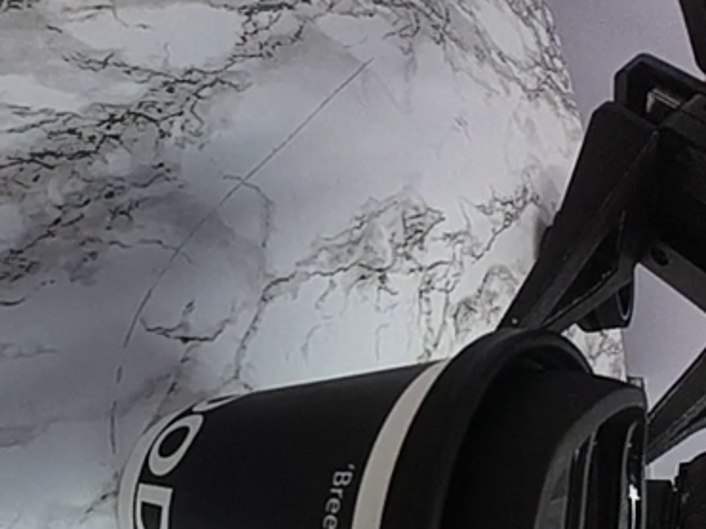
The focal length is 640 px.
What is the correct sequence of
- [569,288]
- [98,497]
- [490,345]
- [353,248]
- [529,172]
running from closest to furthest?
[490,345]
[98,497]
[569,288]
[353,248]
[529,172]

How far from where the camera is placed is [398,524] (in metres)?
0.091

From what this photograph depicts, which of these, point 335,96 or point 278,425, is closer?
point 278,425

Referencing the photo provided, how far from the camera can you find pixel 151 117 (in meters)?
0.192

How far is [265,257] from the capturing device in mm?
223

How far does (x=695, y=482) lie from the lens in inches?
15.76

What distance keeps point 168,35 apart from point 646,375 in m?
0.604

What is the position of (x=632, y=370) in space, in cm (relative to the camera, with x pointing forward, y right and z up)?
(64.2, 30.3, -10.8)

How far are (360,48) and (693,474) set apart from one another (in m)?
0.369

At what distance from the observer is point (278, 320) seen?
22.3 cm

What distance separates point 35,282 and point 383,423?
0.336 ft

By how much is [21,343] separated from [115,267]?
0.037m

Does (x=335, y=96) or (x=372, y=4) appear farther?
(x=372, y=4)

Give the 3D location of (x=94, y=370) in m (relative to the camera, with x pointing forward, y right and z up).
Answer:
(0.164, -0.071, -0.028)

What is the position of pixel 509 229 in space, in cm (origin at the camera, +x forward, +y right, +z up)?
(38.7, 9.6, 2.2)

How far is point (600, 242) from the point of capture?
16.7cm

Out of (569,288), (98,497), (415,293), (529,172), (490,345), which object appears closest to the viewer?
(490,345)

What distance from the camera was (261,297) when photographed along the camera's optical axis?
218 millimetres

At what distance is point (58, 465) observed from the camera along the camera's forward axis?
150mm

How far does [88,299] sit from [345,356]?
111 millimetres

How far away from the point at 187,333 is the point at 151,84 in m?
0.080

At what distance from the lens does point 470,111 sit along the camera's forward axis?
1.217 feet

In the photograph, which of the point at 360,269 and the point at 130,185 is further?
the point at 360,269
